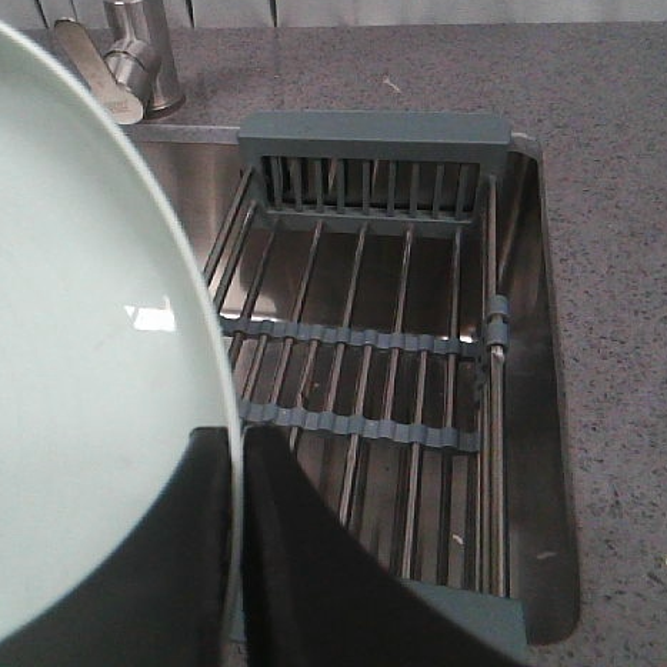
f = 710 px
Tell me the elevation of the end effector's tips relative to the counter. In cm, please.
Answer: 16.4
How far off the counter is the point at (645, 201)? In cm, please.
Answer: 0.0
